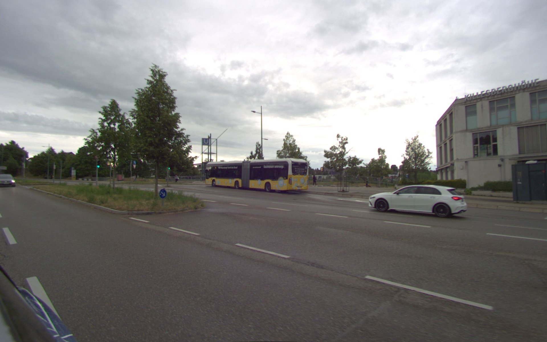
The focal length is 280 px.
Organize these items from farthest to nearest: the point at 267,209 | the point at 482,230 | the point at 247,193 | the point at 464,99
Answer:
the point at 464,99, the point at 247,193, the point at 267,209, the point at 482,230

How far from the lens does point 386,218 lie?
1144cm

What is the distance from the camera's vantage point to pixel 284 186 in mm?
27139

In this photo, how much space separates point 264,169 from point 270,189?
2310mm

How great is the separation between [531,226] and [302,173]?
1845 centimetres

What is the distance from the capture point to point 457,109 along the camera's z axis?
135 feet

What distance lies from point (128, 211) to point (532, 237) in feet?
43.3

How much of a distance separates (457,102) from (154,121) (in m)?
43.0

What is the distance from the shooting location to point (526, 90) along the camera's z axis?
1384 inches

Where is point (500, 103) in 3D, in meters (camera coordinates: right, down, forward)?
(30.95, -8.62, 38.11)

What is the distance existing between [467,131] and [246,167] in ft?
104

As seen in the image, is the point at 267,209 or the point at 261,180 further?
the point at 261,180

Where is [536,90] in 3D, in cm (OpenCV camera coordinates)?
(3253, -937, 3454)

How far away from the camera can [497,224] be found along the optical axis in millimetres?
10556

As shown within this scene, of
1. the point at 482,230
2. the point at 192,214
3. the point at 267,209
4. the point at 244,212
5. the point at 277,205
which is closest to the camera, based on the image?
the point at 482,230

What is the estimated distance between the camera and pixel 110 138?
19.5 metres

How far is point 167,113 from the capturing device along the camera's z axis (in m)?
14.5

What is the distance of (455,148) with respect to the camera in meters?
41.7

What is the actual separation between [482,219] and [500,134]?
33141 millimetres

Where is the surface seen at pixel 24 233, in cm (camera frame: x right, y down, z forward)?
(-666, 167, 773)

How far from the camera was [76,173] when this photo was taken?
3080 inches

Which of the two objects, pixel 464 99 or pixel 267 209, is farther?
pixel 464 99

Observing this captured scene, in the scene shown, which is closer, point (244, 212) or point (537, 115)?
point (244, 212)
